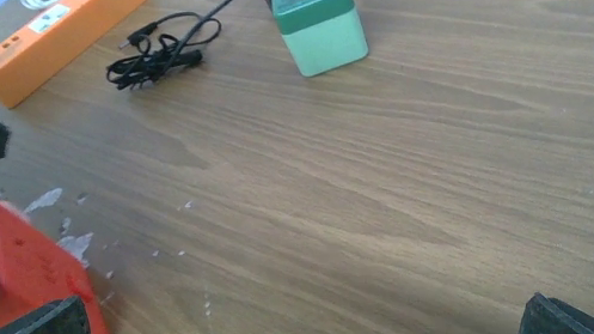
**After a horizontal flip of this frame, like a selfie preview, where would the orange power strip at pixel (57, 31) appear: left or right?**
right

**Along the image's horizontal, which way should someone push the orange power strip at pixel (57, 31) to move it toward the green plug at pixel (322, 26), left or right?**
right

